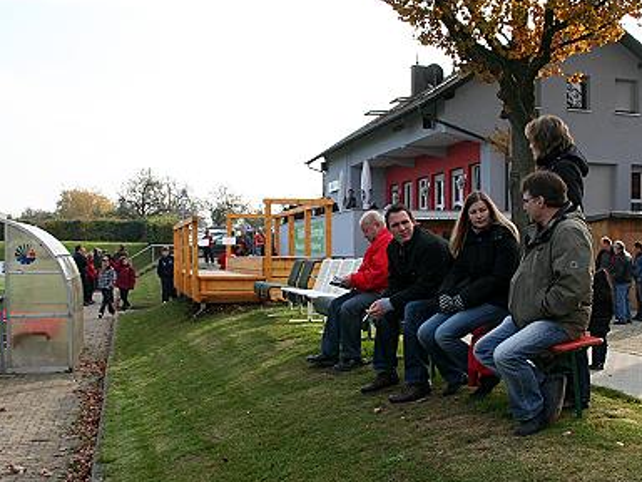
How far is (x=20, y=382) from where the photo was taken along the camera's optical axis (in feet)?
52.4

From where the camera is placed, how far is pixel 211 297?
20.2 meters

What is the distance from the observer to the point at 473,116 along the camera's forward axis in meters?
31.4

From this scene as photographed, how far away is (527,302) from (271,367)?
18.7 feet

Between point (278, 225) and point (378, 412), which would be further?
point (278, 225)

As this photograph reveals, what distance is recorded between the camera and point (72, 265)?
1958 cm

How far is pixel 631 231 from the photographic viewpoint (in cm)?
2217

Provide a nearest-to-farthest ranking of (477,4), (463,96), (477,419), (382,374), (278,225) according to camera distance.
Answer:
(477,419) < (382,374) < (477,4) < (278,225) < (463,96)

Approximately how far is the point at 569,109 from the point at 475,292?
2646cm

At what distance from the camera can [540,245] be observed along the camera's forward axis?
6.59 meters

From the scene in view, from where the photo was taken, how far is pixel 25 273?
1706 cm

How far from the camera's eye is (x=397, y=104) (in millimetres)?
42608

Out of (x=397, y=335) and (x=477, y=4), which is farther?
(x=477, y=4)

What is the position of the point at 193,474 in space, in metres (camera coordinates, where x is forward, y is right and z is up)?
(8.28, -1.12, -2.04)

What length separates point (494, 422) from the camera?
6.80 meters

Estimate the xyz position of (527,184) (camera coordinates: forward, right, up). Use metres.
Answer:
(6.67, 1.47, 0.40)

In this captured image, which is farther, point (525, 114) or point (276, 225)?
point (276, 225)

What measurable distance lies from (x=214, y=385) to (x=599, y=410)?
20.2 ft

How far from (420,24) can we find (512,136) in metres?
2.76

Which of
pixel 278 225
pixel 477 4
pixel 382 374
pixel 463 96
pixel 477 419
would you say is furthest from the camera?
pixel 463 96

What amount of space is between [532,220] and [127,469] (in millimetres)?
4797

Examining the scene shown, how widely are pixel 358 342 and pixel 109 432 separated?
325 cm

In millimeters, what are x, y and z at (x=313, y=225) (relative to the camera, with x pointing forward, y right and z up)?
(20014, -156, 335)
